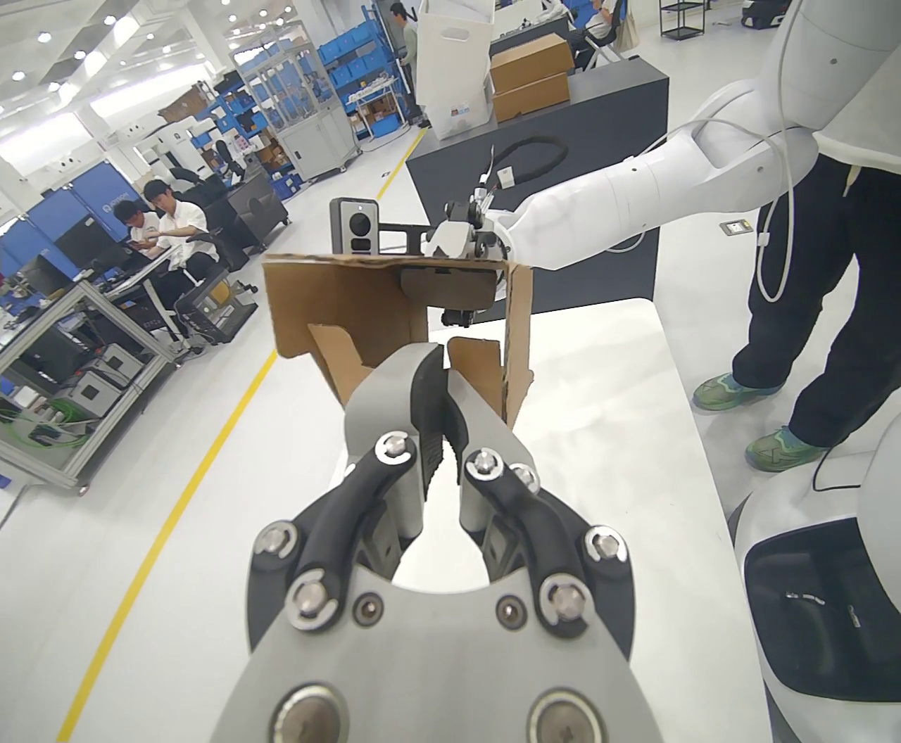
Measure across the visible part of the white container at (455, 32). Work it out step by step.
Real size ≈ 20.2 cm
Opposite edges: (417, 68), (489, 70)
Apparent size = √((489 - 417)² + (70 - 68)²) = 72 px
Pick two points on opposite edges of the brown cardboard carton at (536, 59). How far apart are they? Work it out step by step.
Real size ≈ 20.7 cm
Opposite edges: (491, 75), (569, 49)
Apparent size = √((569 - 491)² + (75 - 49)²) = 82 px
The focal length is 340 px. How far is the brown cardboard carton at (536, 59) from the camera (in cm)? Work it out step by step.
Distance from the camera = focal length × real size / apparent size = 340 × 20.7 / 82 = 85.8 cm
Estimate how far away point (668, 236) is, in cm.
175.6
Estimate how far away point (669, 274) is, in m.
1.584
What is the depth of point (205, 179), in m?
3.606
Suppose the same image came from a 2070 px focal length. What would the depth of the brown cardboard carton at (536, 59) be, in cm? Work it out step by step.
Distance from the camera = focal length × real size / apparent size = 2070 × 20.7 / 82 = 522.5 cm
